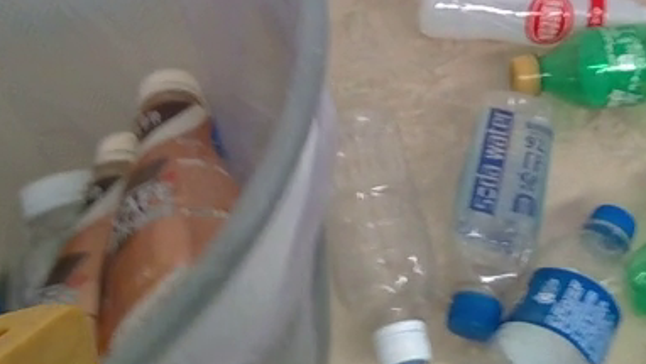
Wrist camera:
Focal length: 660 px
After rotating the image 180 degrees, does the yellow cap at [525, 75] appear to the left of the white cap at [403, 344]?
Yes.
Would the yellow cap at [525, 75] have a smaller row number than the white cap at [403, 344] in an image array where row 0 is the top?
Yes.
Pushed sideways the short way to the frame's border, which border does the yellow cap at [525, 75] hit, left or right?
Right.
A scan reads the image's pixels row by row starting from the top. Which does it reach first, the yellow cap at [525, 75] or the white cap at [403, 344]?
The yellow cap.
